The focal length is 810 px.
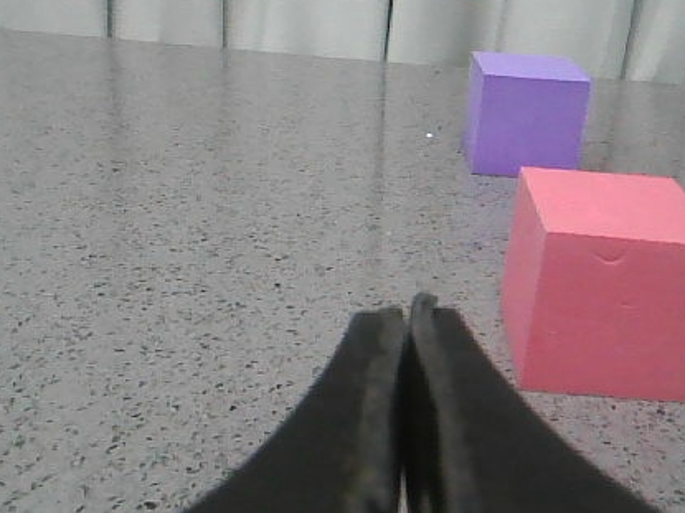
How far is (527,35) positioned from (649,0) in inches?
4.26

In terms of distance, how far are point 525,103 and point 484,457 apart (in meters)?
0.387

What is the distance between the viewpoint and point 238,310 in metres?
0.317

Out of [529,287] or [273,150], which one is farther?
[273,150]

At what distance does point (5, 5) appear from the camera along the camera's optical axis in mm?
702

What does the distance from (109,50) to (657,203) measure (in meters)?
0.524

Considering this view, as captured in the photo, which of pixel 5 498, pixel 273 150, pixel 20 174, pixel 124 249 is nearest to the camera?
pixel 5 498

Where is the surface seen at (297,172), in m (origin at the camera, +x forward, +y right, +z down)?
(0.452, -0.025, -0.047)

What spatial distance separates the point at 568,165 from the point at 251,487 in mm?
412

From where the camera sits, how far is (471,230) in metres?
0.393

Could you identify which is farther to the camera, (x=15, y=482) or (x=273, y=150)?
(x=273, y=150)

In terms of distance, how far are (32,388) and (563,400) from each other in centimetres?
17.1

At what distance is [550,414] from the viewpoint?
0.266 metres

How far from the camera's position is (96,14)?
703 millimetres

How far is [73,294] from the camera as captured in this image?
32.3cm

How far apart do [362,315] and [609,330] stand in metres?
0.168

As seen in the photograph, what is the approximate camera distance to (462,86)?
64.0 cm

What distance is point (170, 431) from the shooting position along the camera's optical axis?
25.4 cm

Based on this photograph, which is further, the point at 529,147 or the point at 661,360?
the point at 529,147

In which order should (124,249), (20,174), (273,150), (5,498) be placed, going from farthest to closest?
(273,150) > (20,174) > (124,249) > (5,498)

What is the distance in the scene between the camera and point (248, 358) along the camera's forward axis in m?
0.288

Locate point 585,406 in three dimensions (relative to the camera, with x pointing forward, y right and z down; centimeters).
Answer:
(27.0, 8.1, 5.0)

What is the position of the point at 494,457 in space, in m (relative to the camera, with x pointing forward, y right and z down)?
(0.079, 0.015, 0.019)
